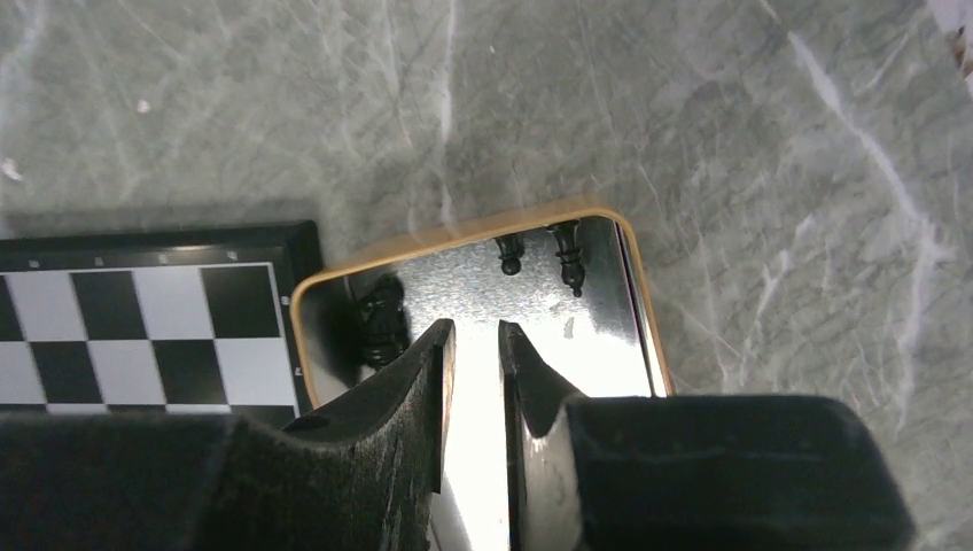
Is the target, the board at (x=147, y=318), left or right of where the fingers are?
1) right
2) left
2) left
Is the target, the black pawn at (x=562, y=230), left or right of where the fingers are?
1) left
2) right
2) right
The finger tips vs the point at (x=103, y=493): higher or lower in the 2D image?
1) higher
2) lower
1) higher
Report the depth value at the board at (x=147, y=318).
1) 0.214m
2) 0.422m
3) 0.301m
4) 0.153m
1) 0.214m
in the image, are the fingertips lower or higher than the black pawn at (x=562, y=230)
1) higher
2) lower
2) lower
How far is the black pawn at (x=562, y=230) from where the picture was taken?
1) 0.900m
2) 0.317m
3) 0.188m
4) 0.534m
3) 0.188m
